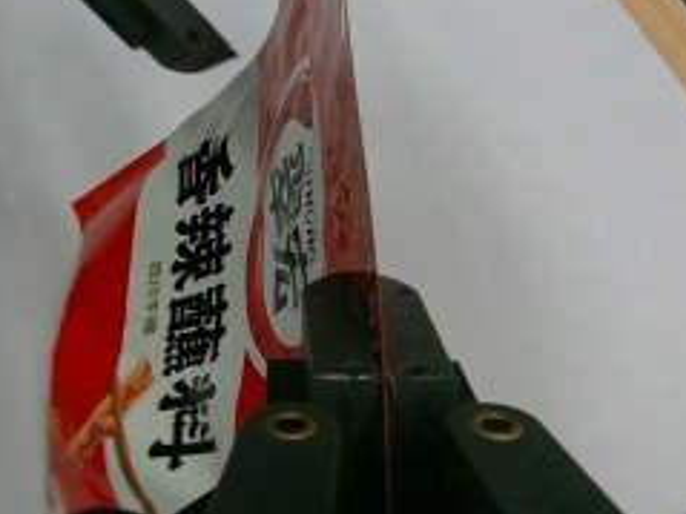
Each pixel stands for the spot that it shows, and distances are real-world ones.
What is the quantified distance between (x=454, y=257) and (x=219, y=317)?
167mm

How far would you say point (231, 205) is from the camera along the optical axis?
196 mm

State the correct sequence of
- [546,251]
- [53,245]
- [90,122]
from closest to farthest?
1. [53,245]
2. [90,122]
3. [546,251]

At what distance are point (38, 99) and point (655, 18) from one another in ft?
1.420

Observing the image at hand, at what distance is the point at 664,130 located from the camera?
0.403m

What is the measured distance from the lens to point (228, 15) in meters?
0.360

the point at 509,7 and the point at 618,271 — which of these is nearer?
the point at 618,271

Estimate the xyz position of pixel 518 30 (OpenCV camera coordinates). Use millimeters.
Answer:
(111, -145, 413)

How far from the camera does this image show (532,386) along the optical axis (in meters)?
0.301

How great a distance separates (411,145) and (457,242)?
2.46 inches

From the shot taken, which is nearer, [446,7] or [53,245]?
[53,245]

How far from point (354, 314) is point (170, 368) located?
4.47 inches

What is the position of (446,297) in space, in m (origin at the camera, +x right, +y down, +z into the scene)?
(0.050, 0.020, 0.312)

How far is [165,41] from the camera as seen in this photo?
0.154 metres

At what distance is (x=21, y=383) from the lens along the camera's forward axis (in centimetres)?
24.4

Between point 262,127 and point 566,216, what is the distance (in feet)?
0.719

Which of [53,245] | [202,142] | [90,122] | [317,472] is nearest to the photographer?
[317,472]

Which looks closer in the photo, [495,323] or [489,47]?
[495,323]

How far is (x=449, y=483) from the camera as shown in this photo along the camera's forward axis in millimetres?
71

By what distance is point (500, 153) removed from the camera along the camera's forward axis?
36.3 cm

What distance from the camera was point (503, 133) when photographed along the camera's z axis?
370mm

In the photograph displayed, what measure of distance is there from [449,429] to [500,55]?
367 mm

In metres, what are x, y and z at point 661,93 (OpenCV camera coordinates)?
(0.203, -0.104, 0.418)
